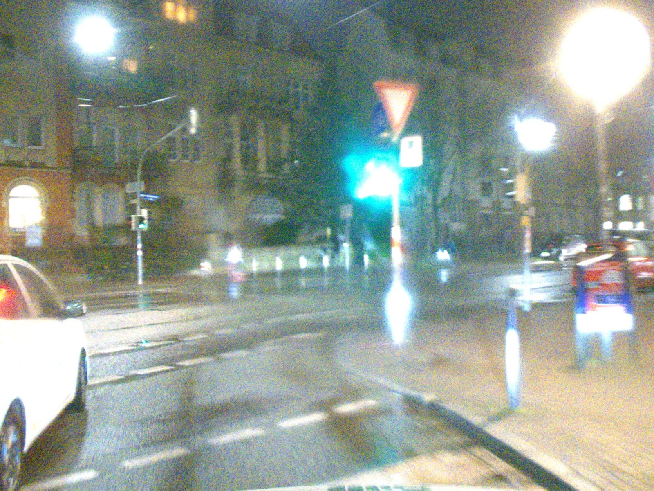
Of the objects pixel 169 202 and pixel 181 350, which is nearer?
pixel 181 350

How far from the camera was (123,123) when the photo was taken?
37053mm

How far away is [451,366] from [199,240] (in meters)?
27.0

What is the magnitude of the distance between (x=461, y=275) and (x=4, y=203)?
83.4ft

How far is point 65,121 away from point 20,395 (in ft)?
110

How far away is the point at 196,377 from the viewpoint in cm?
802

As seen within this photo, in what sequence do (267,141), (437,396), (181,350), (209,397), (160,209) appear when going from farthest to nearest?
(267,141) → (160,209) → (181,350) → (209,397) → (437,396)

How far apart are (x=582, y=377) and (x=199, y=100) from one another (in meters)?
36.4

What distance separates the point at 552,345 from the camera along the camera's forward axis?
9163 mm

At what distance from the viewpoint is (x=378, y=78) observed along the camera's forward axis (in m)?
10.1

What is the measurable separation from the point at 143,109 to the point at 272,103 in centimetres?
832

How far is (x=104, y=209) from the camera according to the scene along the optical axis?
36370 millimetres

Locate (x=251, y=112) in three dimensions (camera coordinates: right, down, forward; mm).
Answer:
(-4639, -7836, 40825)

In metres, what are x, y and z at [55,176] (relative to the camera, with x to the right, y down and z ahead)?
(-13.87, -3.37, 34.14)

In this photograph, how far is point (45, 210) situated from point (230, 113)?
1216cm

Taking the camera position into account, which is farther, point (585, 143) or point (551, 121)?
point (585, 143)

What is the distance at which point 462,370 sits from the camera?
7674 mm

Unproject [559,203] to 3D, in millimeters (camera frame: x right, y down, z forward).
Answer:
(26114, -4433, 73355)

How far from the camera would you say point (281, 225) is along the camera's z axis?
41.3m

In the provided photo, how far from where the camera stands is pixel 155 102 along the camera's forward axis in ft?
119

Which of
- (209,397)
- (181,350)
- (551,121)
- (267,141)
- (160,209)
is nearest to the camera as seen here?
(209,397)

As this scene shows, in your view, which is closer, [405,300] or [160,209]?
[405,300]

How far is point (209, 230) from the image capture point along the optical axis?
41.9 m
